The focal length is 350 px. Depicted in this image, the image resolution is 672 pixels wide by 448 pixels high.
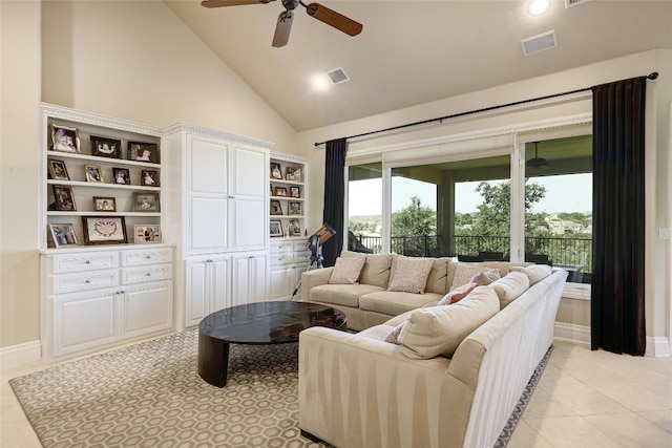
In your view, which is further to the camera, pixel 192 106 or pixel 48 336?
pixel 192 106

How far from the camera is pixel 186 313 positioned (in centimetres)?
400

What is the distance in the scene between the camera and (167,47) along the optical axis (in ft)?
14.7

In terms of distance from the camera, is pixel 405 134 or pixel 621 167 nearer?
pixel 621 167

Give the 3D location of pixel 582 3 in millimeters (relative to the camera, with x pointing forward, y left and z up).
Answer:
(3049, -2131, 1909)

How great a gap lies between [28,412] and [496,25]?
16.1ft

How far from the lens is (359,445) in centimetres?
172

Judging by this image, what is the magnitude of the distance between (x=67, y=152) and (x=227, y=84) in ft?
7.91

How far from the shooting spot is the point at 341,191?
217 inches

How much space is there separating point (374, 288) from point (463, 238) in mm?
1369

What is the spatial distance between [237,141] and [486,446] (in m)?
4.09

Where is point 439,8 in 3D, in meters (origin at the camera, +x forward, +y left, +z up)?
(3.47, -1.02, 2.12)

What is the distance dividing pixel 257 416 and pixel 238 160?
320cm

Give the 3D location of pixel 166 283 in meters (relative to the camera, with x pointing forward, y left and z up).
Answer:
(3.95, 1.90, -0.67)

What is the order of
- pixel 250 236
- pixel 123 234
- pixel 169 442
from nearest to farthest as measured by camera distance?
pixel 169 442 → pixel 123 234 → pixel 250 236

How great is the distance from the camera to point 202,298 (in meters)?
4.16

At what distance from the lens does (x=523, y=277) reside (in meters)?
2.42

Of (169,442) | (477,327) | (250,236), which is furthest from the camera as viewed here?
(250,236)

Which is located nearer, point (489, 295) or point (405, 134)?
point (489, 295)

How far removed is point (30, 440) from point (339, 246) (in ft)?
13.4

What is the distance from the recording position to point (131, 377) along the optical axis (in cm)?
281

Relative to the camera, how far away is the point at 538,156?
4.00 metres

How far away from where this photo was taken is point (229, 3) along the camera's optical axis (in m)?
2.61
